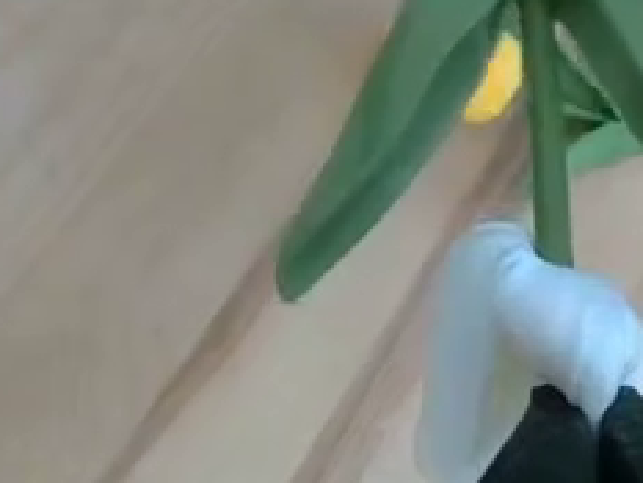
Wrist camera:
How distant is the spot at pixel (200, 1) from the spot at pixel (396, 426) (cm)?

Approximately 14.0 centimeters

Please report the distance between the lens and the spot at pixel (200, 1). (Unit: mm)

Approximately 260 millimeters

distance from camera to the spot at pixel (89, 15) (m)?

Approximately 0.244 meters

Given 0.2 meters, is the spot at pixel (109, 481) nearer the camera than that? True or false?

False

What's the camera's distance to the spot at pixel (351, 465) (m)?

Approximately 0.275 meters

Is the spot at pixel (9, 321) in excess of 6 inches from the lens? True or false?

True

